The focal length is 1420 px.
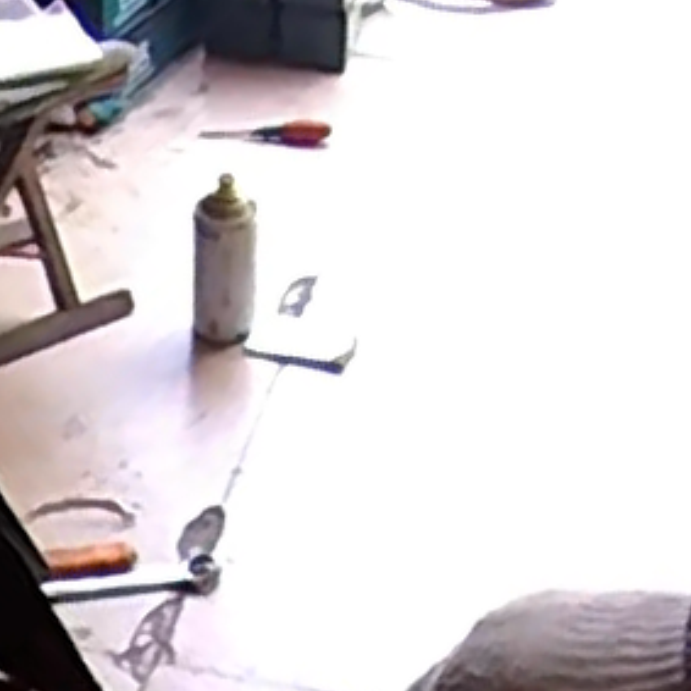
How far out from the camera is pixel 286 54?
6.608 feet

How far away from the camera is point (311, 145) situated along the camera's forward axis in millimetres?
1838

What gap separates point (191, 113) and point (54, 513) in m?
0.870

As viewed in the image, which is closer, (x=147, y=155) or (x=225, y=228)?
(x=225, y=228)

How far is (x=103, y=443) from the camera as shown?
52.96 inches

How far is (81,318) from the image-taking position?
1.480 metres

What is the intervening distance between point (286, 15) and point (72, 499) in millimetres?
973

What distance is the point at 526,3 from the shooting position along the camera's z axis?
2379 millimetres

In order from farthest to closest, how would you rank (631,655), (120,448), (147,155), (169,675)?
(147,155) > (120,448) > (169,675) > (631,655)

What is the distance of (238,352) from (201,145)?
49.2cm

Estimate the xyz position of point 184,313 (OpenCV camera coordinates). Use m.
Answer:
(-0.169, -0.035, 1.518)

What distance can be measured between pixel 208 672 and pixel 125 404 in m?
0.344

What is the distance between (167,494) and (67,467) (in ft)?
0.319

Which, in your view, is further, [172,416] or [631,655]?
[172,416]

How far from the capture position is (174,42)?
200.0 centimetres

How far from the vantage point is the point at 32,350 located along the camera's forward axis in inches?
56.63

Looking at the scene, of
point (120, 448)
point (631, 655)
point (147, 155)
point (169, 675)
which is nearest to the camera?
point (631, 655)

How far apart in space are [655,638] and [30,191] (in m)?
1.140

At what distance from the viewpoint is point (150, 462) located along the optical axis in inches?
52.30

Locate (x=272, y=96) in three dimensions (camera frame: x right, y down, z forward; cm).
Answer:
(-10.4, -35.4, 200.7)

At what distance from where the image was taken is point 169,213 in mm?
1733

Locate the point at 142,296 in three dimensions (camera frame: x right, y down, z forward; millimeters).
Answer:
(-219, -55, 1567)

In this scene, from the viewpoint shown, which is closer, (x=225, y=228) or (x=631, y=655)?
(x=631, y=655)
